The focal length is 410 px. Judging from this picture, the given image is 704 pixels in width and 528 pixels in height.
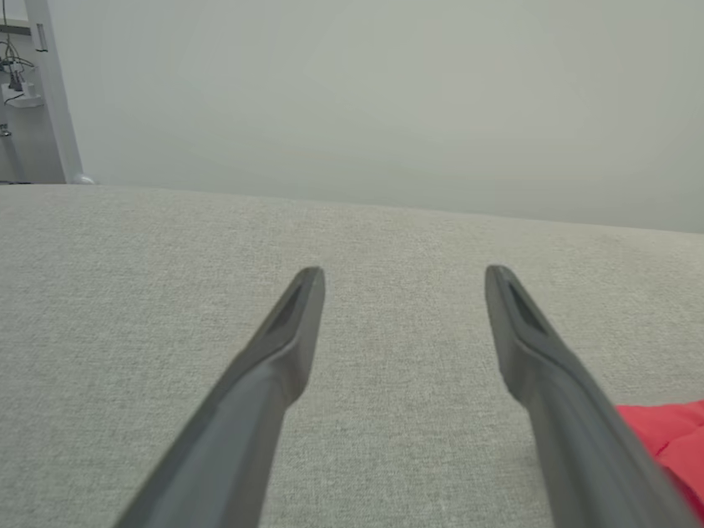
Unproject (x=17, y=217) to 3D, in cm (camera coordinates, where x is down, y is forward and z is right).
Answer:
(-3.8, 34.6, -27.3)

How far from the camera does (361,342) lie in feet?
0.847

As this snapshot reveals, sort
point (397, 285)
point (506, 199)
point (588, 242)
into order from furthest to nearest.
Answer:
point (506, 199)
point (588, 242)
point (397, 285)

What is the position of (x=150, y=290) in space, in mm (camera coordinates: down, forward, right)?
(17, 280, -132)

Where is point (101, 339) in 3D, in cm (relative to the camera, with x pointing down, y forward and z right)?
(4.3, 24.3, -14.2)

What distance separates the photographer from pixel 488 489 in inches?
7.61

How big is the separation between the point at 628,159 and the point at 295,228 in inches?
24.04

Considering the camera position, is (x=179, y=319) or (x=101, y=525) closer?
(x=101, y=525)

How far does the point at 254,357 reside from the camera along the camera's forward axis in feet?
0.257

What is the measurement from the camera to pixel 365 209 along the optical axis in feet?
1.422

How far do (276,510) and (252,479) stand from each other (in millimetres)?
137

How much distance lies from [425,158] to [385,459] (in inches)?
20.67

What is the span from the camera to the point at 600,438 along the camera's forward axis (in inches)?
2.40

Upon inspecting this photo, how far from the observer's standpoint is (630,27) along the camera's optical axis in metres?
0.527

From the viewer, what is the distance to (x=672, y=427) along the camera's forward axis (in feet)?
0.730

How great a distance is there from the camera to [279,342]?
82mm

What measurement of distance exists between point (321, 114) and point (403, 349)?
1.463 feet

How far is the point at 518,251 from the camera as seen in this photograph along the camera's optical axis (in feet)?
1.249

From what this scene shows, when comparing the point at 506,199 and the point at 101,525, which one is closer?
the point at 101,525

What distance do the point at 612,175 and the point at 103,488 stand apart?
0.781m

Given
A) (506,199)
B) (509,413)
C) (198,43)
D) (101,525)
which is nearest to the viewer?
(101,525)

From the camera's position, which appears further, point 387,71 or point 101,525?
point 387,71

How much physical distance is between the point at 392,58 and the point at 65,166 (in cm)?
51.8
